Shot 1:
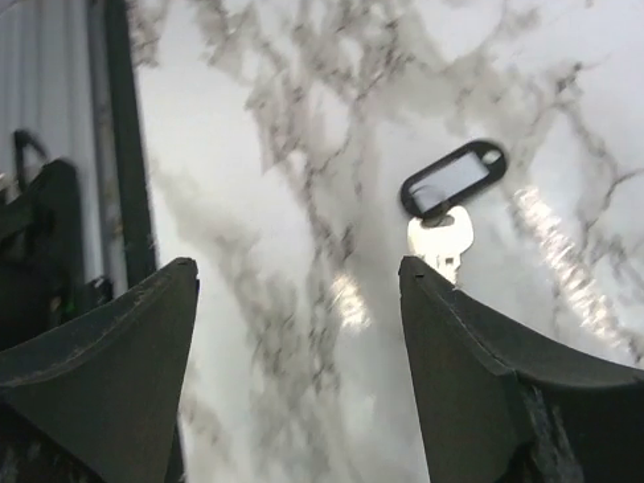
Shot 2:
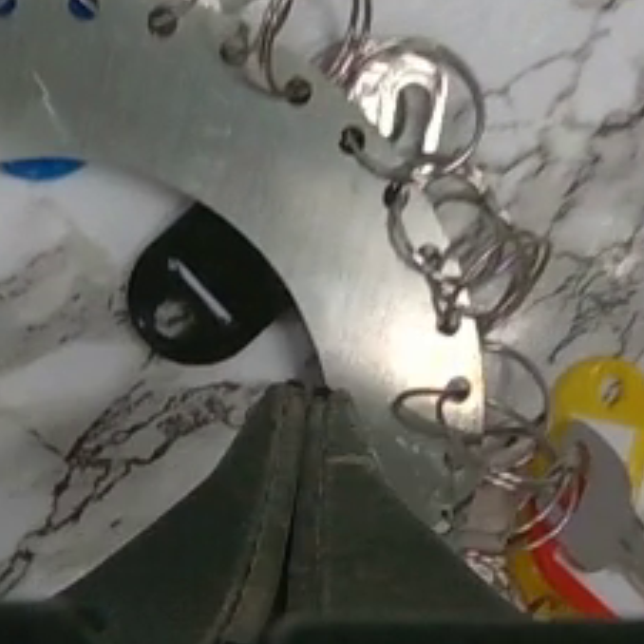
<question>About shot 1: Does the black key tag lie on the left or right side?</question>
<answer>right</answer>
